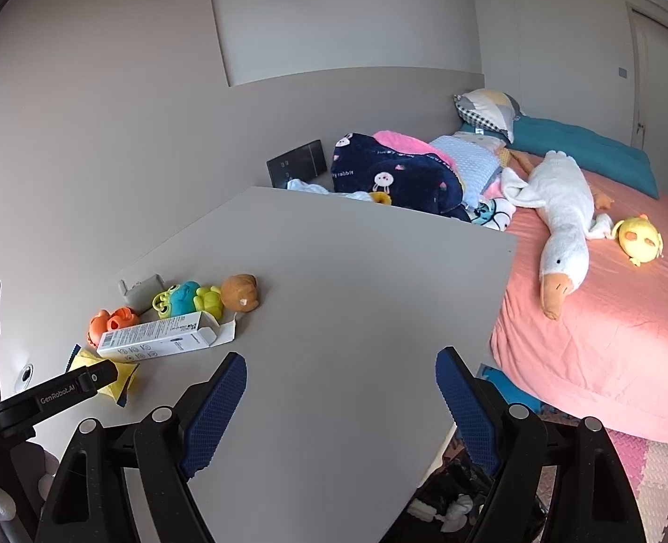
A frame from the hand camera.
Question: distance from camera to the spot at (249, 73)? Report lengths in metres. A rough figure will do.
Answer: About 0.46 m

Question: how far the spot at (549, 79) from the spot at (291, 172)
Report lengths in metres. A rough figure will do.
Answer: About 2.62 m

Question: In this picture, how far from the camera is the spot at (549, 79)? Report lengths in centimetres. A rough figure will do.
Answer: About 155 cm

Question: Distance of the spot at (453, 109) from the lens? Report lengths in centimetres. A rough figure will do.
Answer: About 138 cm

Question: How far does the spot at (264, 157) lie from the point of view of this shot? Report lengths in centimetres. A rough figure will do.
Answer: About 56 cm

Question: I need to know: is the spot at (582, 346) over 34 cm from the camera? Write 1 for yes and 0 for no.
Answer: 1

